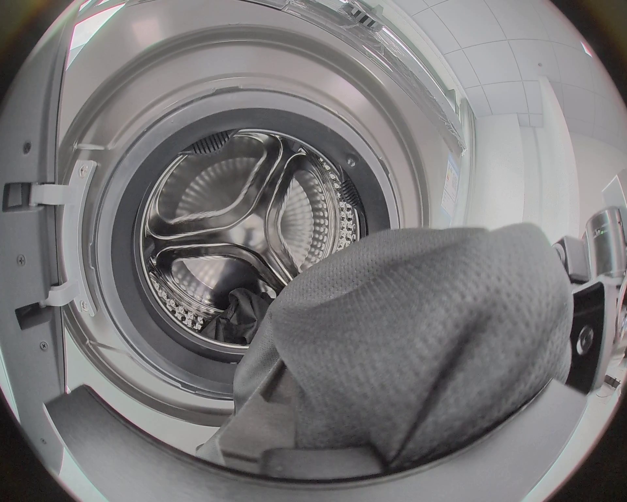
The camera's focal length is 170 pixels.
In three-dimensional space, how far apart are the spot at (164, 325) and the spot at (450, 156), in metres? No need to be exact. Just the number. 0.50
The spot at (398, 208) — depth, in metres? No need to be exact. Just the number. 0.19
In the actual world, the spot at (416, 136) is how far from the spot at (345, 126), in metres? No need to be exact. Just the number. 0.12
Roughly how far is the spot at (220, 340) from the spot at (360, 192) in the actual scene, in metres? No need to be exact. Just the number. 0.31
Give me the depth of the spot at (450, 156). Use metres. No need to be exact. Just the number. 0.22
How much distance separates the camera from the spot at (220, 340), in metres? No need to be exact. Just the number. 0.24
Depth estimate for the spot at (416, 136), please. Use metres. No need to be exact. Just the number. 0.18
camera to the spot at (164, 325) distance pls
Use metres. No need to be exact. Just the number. 0.15
